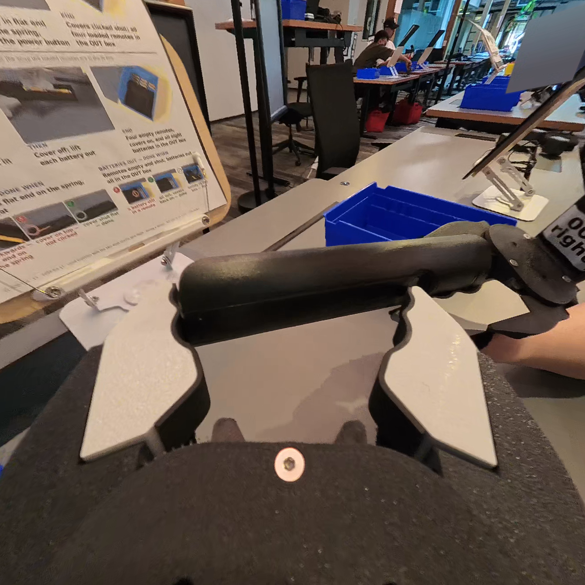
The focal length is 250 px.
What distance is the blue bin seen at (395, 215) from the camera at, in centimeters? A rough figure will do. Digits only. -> 56
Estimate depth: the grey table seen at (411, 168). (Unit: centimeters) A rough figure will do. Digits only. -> 102
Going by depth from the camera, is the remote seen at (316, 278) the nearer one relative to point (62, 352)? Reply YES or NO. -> YES
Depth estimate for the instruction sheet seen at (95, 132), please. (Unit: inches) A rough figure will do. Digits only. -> 11
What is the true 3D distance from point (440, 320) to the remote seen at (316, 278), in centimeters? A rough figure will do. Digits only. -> 5
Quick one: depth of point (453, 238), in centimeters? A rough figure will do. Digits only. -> 15
